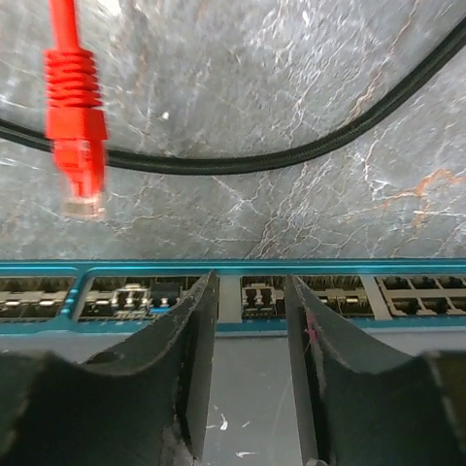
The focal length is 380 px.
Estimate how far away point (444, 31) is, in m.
0.13
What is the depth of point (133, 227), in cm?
17.2
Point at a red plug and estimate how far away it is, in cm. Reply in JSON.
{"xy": [77, 133], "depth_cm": 9.5}
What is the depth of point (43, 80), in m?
0.13
